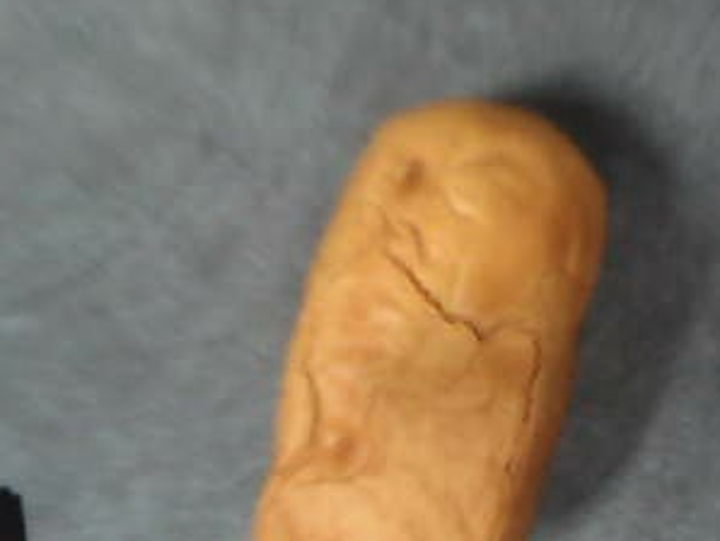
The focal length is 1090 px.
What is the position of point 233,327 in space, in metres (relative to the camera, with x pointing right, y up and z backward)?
(-0.028, -0.012, -0.238)

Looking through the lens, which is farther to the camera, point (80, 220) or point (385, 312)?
point (80, 220)

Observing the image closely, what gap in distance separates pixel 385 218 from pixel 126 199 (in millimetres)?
88

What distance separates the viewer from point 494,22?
0.719 feet

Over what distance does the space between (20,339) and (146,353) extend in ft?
0.109

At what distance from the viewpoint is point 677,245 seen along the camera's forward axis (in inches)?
8.12

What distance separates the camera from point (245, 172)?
0.779 ft

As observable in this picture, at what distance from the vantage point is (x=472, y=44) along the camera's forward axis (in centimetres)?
22.1

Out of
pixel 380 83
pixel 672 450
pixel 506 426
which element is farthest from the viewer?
pixel 380 83

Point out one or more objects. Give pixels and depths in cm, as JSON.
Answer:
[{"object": "potato", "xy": [433, 358], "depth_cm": 17.2}]

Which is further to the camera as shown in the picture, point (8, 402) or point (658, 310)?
point (8, 402)

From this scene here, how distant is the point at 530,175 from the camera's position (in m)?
0.178

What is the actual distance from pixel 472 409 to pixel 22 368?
0.129 m

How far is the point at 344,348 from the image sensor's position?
0.177 m

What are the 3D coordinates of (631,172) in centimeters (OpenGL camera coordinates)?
(5.3, 1.9, -21.0)

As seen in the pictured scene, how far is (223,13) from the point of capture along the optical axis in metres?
0.240

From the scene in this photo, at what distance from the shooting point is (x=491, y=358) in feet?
0.556

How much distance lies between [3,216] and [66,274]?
0.072 ft
